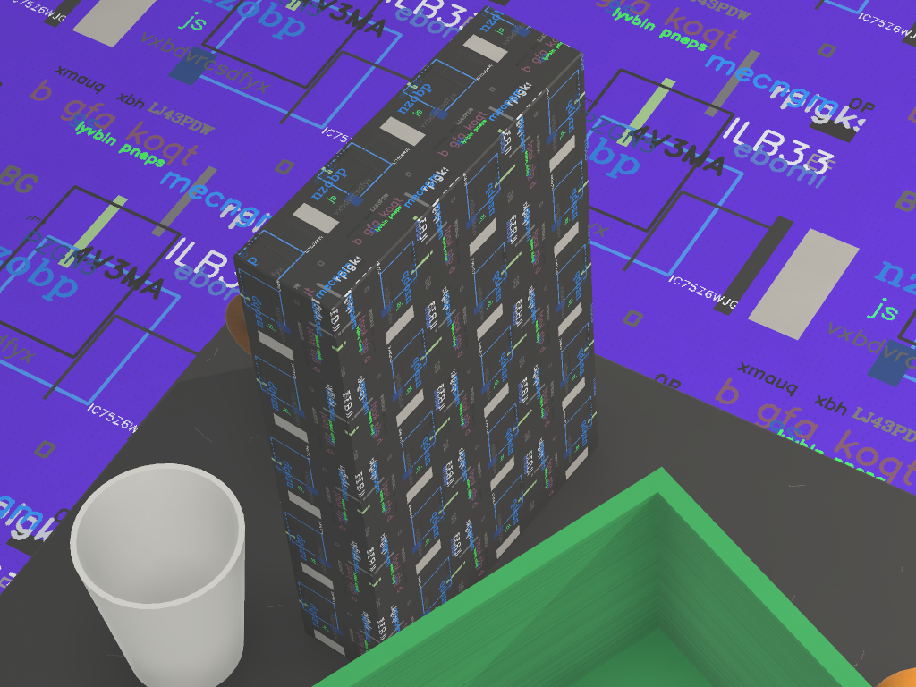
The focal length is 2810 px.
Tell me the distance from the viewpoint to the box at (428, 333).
Approx. 1.24 m
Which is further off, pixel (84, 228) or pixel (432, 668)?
Pixel (84, 228)
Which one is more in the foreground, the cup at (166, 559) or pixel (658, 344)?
The cup at (166, 559)
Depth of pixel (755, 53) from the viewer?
Approx. 2.85 m
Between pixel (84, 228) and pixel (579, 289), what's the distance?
Approx. 1.48 m
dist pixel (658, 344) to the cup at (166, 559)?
Approx. 1.28 m
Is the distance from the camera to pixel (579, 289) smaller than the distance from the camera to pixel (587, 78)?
Yes
